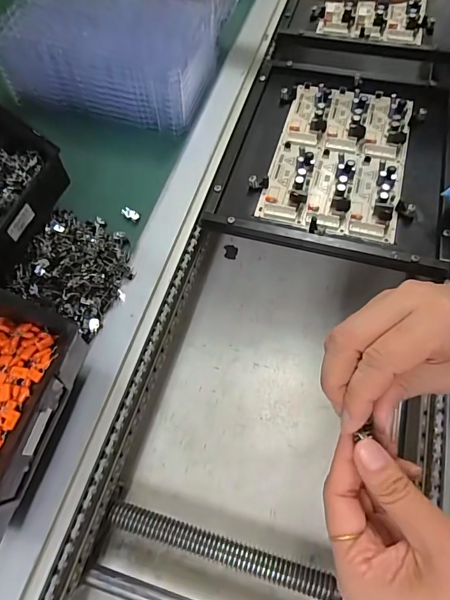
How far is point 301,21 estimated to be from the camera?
539 millimetres

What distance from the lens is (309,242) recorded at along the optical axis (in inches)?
14.48

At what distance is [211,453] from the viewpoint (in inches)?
15.45

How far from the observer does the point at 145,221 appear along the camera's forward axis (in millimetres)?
396

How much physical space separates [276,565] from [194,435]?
133 millimetres

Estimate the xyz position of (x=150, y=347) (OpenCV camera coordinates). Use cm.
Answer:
(-6.4, 4.1, 34.1)

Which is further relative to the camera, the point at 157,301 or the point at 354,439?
the point at 157,301

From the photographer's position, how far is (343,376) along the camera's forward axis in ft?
0.715

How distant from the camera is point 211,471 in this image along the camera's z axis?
1.261 ft

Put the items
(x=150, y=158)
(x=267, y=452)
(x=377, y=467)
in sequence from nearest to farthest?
(x=377, y=467), (x=267, y=452), (x=150, y=158)

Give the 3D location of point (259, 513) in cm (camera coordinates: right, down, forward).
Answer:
(3.2, 19.9, 36.9)

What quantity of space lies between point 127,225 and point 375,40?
39.9 cm

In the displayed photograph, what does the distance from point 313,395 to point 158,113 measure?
344 millimetres

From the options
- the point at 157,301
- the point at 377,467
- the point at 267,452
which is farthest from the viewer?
the point at 267,452

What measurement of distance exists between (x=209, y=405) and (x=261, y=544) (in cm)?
13.5

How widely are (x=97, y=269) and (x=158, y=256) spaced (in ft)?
0.188

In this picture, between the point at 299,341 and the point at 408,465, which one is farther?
the point at 299,341

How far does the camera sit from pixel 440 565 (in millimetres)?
177

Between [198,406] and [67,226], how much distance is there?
219mm

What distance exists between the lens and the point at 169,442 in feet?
1.311

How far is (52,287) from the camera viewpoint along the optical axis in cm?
33.9

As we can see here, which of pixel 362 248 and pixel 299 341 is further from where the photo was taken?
pixel 299 341

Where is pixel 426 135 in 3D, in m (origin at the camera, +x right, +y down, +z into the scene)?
(0.218, -0.177, 0.424)
